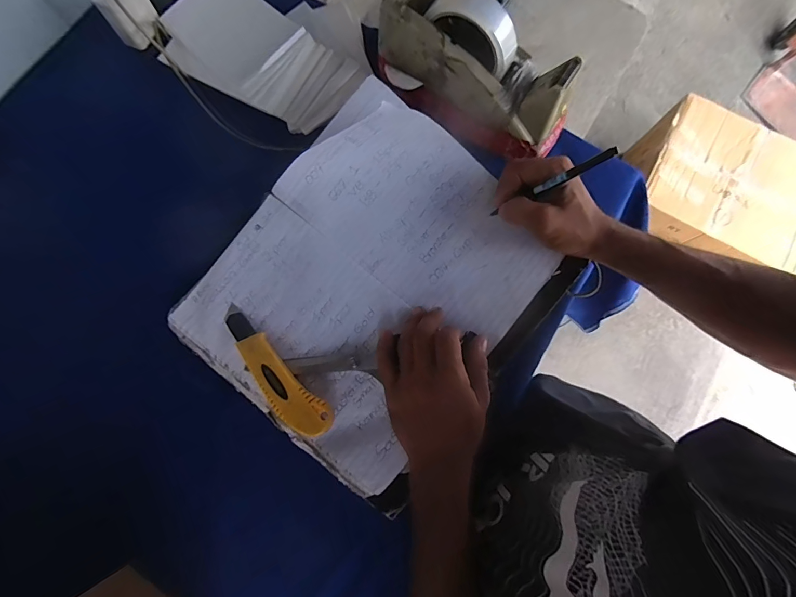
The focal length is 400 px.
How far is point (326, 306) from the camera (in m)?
0.381
